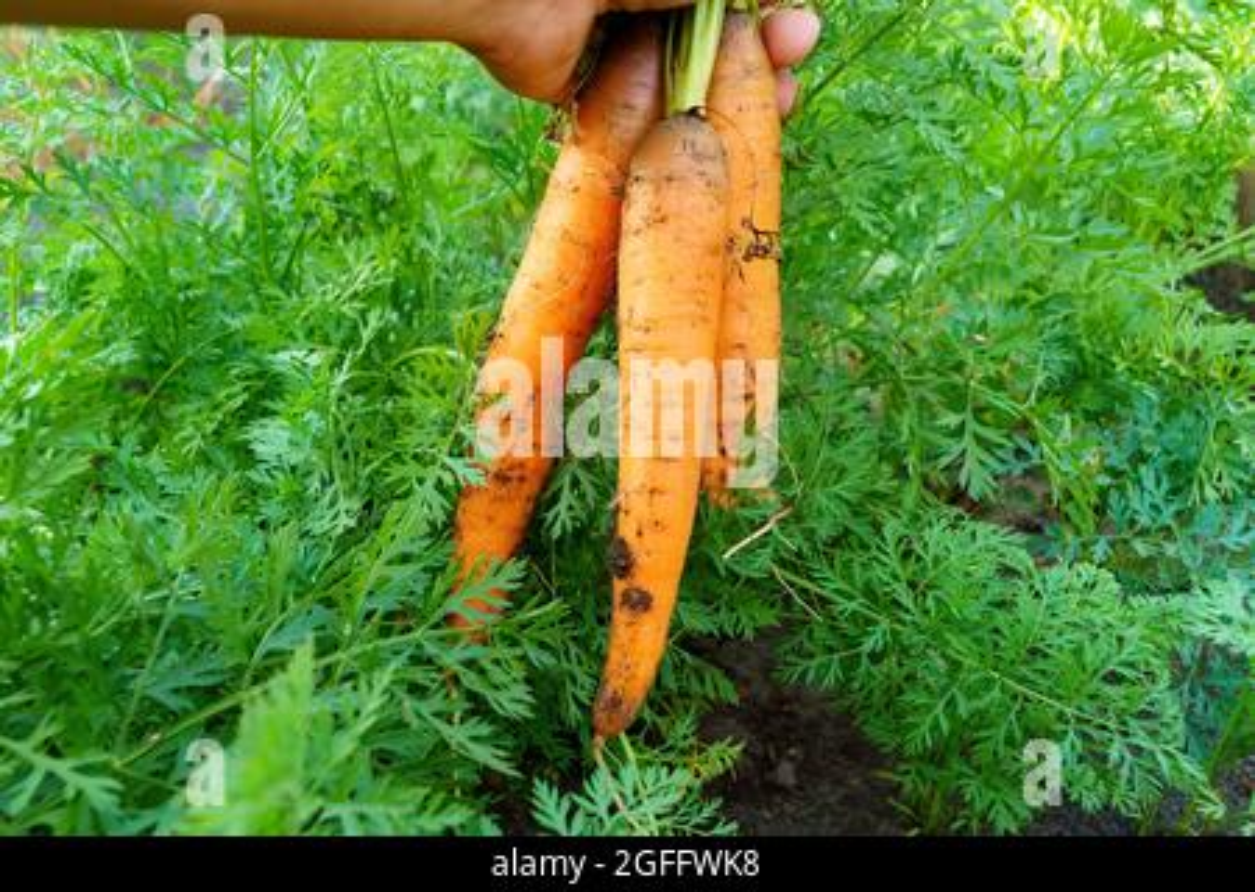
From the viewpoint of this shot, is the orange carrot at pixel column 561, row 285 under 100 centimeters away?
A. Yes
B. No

A

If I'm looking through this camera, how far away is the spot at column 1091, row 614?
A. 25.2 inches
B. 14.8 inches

A

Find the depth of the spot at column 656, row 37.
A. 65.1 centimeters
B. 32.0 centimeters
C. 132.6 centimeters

A

